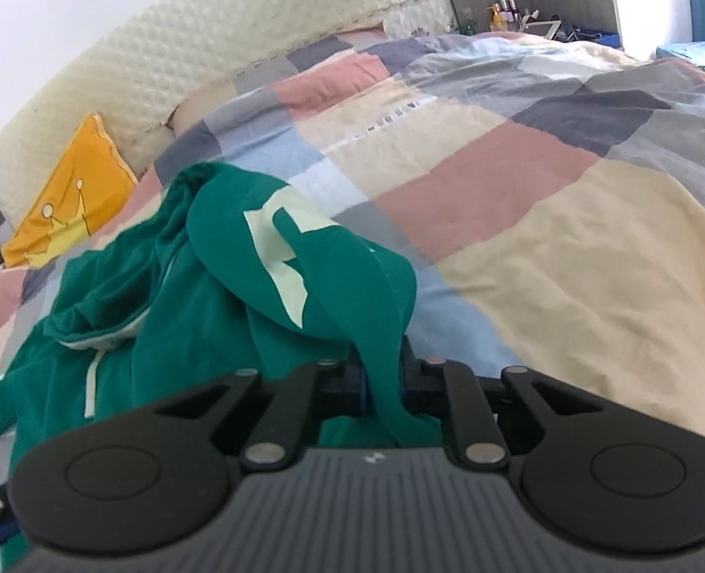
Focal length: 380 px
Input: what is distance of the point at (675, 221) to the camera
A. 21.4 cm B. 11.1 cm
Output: A
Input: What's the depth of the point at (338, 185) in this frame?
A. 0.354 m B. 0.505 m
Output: B
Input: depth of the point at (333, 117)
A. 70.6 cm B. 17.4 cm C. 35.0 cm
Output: A
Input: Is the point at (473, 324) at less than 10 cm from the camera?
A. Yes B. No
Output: B
